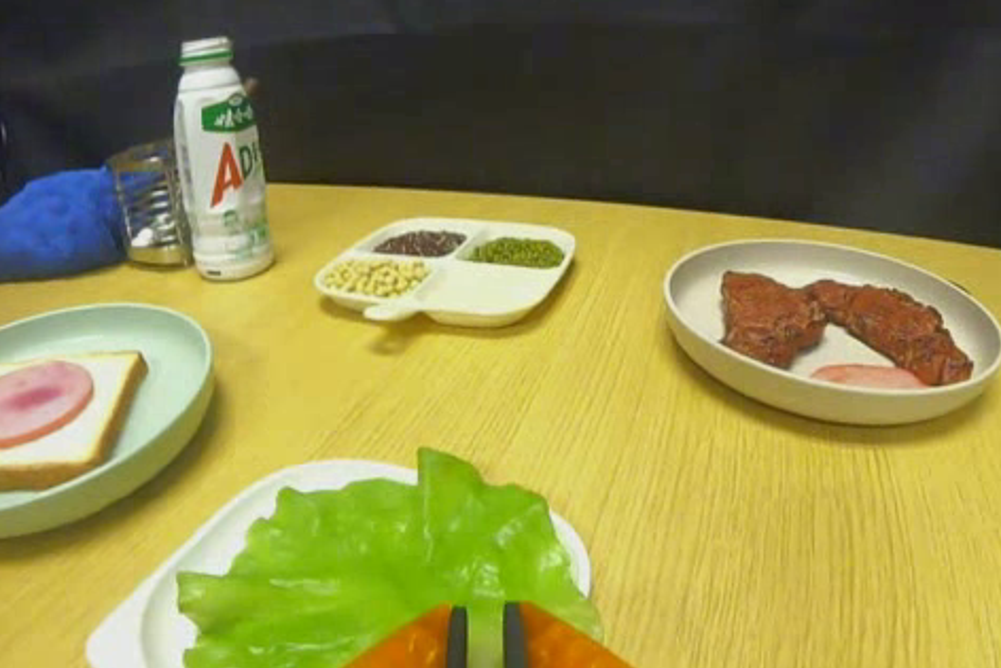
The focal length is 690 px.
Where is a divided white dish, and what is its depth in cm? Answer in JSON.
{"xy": [497, 291], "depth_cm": 45.6}
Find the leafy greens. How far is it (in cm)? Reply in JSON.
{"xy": [370, 577], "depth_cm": 17.1}
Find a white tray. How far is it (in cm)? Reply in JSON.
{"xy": [134, 641], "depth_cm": 18.0}
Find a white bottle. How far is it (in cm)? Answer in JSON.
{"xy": [221, 164], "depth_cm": 47.6}
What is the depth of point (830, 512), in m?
0.257
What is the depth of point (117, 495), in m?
0.249
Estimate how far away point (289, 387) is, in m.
0.372
